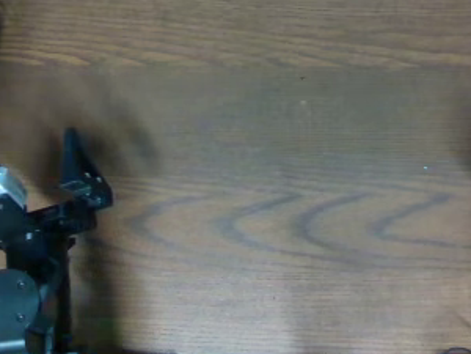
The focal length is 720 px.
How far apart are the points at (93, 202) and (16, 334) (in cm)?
16.9
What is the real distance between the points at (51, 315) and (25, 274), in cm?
4.9
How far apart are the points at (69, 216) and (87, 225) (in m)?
0.043
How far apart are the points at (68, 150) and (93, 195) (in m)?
0.052
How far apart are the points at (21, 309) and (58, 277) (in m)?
0.091
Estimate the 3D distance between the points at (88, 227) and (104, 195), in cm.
3.7
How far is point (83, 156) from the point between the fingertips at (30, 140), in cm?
6.2
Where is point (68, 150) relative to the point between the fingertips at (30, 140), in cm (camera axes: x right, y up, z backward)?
5.0, -0.8, 3.7
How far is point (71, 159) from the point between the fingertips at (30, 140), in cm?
7.5
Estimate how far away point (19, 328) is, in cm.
57.6
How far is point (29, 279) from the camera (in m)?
0.591
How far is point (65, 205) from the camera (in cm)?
67.4
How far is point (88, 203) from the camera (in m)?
0.718
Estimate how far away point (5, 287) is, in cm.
58.9
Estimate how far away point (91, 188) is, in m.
0.694
